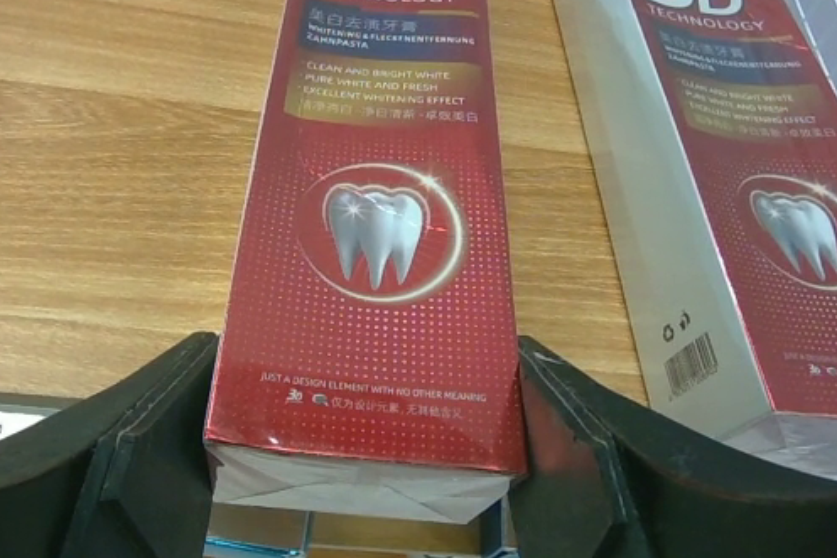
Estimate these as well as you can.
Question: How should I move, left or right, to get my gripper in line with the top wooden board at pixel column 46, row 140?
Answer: left

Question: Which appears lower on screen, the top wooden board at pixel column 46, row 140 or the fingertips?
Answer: the fingertips

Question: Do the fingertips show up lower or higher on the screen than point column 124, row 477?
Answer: higher

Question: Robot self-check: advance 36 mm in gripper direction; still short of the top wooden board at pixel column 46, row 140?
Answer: yes

